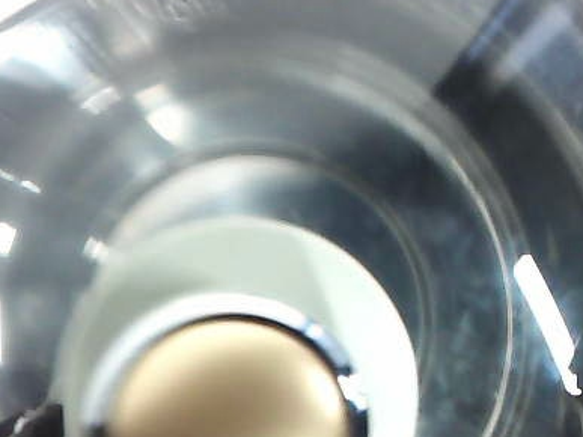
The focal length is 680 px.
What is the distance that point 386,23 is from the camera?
18.7 cm

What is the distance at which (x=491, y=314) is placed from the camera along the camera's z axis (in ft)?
0.818

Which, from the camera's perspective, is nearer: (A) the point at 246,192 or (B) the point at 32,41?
(B) the point at 32,41

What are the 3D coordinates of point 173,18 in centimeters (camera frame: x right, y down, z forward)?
(-3.3, -5.6, 19.7)

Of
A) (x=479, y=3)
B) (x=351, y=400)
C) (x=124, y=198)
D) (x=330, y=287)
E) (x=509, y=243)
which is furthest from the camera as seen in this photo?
(x=124, y=198)

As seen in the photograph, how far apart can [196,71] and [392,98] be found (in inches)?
2.64

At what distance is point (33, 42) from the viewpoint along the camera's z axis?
185 mm

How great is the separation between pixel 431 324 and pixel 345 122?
0.272ft

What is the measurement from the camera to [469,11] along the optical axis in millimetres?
175

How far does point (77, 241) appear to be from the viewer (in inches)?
9.96

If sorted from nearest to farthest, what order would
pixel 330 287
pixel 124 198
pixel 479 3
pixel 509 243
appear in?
pixel 330 287
pixel 479 3
pixel 509 243
pixel 124 198

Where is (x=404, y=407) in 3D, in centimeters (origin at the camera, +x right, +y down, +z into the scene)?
(2.2, 3.7, 13.2)

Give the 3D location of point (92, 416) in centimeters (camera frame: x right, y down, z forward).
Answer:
(-3.2, 3.2, 11.1)

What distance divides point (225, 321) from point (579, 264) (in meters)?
0.124

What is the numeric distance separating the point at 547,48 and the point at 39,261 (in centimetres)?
17.9

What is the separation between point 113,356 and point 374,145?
0.164m

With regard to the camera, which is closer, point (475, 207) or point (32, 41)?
point (32, 41)

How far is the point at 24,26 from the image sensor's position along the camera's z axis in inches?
7.06

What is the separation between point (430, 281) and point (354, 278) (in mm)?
129

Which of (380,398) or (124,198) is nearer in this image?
(380,398)

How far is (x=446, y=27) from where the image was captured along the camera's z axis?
0.590 ft

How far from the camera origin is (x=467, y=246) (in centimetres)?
25.2

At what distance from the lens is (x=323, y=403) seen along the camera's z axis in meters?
0.108
